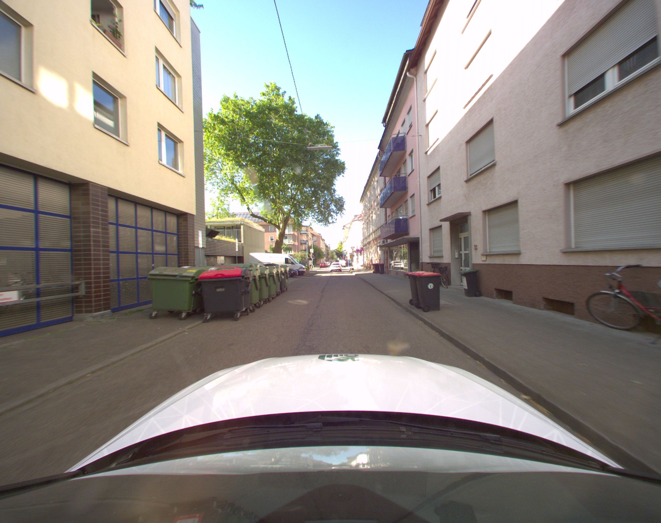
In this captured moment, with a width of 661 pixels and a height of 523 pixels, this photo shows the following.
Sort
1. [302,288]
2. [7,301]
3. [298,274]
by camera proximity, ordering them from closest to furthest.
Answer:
1. [7,301]
2. [302,288]
3. [298,274]

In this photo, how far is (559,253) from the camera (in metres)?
5.53

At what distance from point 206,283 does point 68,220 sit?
12.8ft

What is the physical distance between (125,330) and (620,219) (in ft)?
34.5

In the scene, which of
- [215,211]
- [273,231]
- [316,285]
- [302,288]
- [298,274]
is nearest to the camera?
[302,288]

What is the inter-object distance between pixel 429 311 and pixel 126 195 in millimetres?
9946

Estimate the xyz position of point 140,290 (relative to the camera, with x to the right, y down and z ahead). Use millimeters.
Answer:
(-6922, 1070, 8788)

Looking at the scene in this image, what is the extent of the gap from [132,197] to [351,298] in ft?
27.8

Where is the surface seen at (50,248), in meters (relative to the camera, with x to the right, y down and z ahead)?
(-7.03, -0.28, 6.11)

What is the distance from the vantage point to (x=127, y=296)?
8.24 meters

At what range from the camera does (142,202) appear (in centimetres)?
875

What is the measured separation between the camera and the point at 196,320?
6900 mm

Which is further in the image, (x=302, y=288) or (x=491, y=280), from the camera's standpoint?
(x=302, y=288)

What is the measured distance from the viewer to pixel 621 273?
4.34 metres

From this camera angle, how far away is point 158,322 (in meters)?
6.70

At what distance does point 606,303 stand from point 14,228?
39.6 feet

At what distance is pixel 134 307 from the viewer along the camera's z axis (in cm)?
852

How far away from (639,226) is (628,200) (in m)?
0.50

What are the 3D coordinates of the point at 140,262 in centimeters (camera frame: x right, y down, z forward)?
(-695, 8, 885)

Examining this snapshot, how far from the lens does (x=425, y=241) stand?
13.7 metres

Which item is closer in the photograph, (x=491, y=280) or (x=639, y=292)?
(x=639, y=292)

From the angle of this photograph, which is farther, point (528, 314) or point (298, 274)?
point (298, 274)

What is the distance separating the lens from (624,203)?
4404mm
